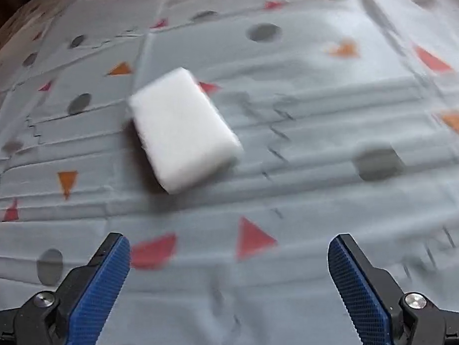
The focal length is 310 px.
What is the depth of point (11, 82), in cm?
39.5
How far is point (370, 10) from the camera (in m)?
0.26
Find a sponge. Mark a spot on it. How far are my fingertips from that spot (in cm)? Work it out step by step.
Where the fingertips would meet: pixel (231, 238), depth ≈ 12.9 cm
Sponge: pixel (184, 130), depth ≈ 20.8 cm
Forward = object depth - fingertip depth = 20.8 - 12.9 = 7.9 cm
Right of the fingertips ≈ -3.2 cm
Down from the fingertips ≈ -5.3 cm
Straight-line distance = √(forward² + right² + down²) = √(7.9² + (-3.2)² + (-5.3)²) = 10.0 cm
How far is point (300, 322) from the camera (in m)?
0.14
